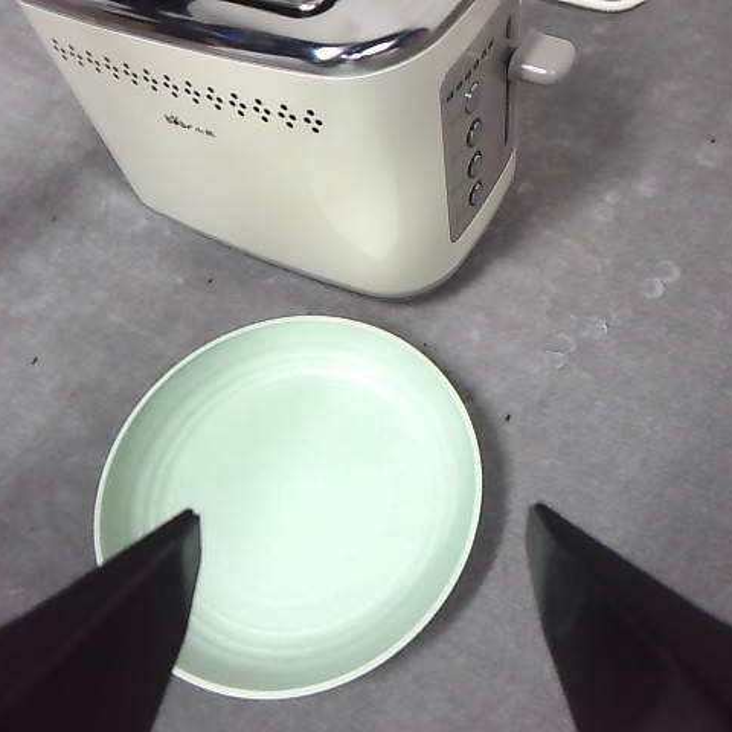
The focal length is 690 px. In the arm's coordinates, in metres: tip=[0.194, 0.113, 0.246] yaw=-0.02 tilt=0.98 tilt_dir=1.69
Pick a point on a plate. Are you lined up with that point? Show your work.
Plate: at (168, 443)
Where the gripper would land if lowered vertically: (463, 713)
Offset right in the image ≈ -0.150 m
Offset up in the image ≈ 0.133 m
Image right, in the arm's axes = (cos(yaw), sin(yaw)) = (cos(-0.02), sin(-0.02)) = (1.000, -0.020)
Image up, in the arm's axes = (-sin(yaw), cos(yaw)) = (0.020, 1.000)
Move = offset right × image right + offset up × image up = -0.150 × (1.000, -0.020) + 0.133 × (0.020, 1.000) = (-0.147, 0.136) m
New position = tip + move = (0.194, 0.113) + (-0.147, 0.136) = (0.047, 0.249) m
Length of the move = √((-0.147)² + 0.136²) = 0.200 m
Lined up (within 0.02 m)? 0.200 ≥ 0.02, so no
